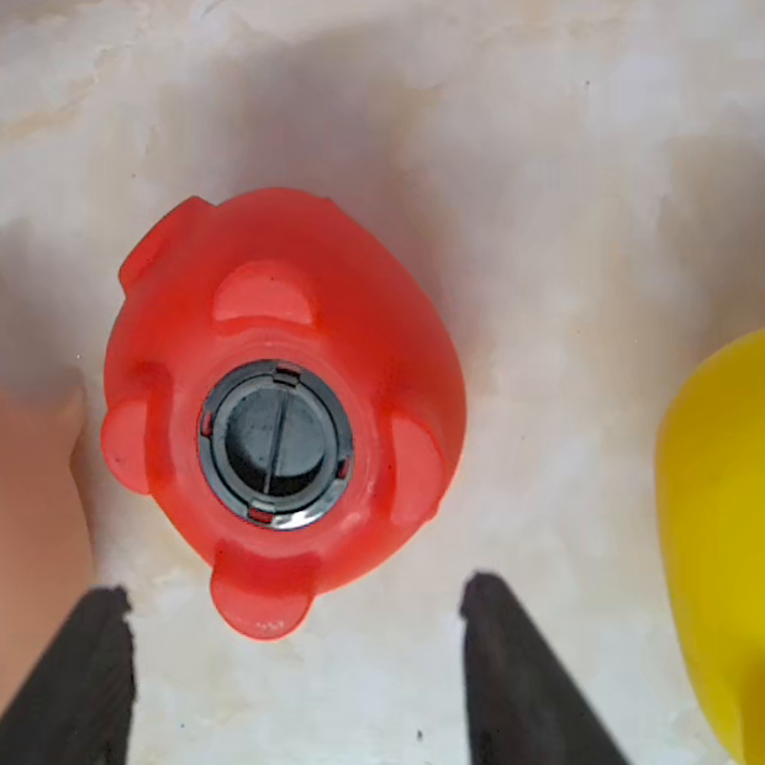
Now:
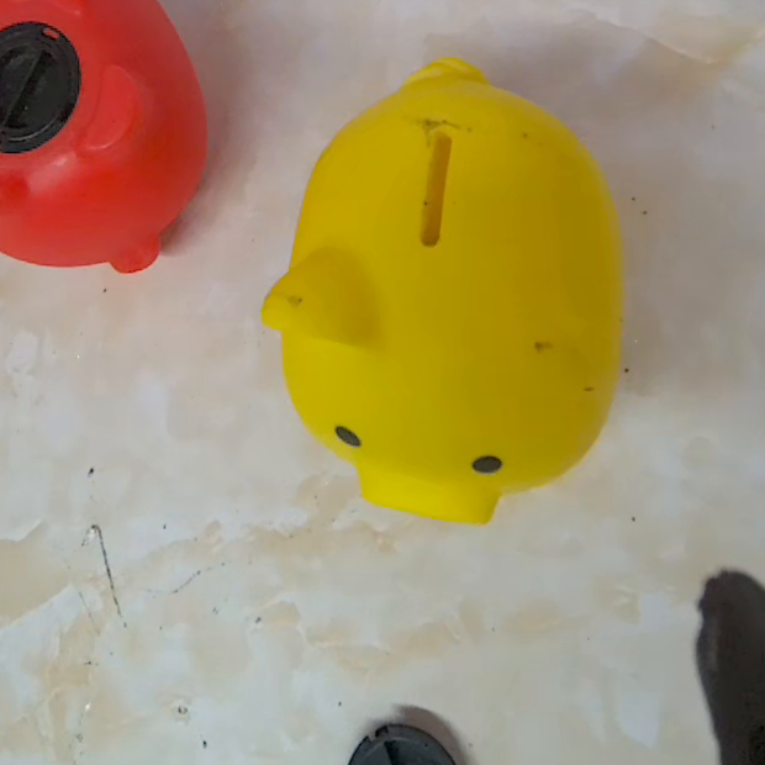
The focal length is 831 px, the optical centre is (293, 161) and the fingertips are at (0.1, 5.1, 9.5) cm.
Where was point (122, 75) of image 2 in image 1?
[411, 430]
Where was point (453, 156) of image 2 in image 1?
out of view
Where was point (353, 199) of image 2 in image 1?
out of view
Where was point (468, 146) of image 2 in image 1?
out of view
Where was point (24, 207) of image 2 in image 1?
[319, 582]
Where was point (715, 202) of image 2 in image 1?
out of view
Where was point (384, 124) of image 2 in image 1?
out of view
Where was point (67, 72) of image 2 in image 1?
[326, 415]
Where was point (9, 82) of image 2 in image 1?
[253, 431]
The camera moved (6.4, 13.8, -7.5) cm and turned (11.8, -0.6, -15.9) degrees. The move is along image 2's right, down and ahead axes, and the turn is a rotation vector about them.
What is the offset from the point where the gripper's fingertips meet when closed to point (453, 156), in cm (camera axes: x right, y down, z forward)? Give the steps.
Same point in image 1: out of view, so can't triangulate
Estimated depth ≈ 22.1 cm
Right of the camera = (x − centre x) × depth / focal length = (453 − 293) × 22.1 / 831 = 4.3 cm
Down from the camera = (y − centre y) × depth / focal length = (156 − 161) × 22.1 / 831 = -0.1 cm
From the fingertips = (right, down, depth) − fingertips = (4.3, -0.1, 22.1) − (0.1, 5.1, 9.5) = (4.2, -5.2, 12.6) cm
Between the fingers? no
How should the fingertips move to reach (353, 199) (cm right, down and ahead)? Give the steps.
Same point in image 1: out of view, so can't triangulate
Estimated depth ≈ 22.7 cm
Right of the camera = (x − centre x) × depth / focal length = (353 − 293) × 22.7 / 831 = 1.6 cm
Down from the camera = (y − centre y) × depth / focal length = (199 − 161) × 22.7 / 831 = 1.0 cm
From the fingertips = (right, down, depth) − fingertips = (1.6, 1.0, 22.7) − (0.1, 5.1, 9.5) = (1.5, -4.1, 13.2) cm
Between the fingers? no
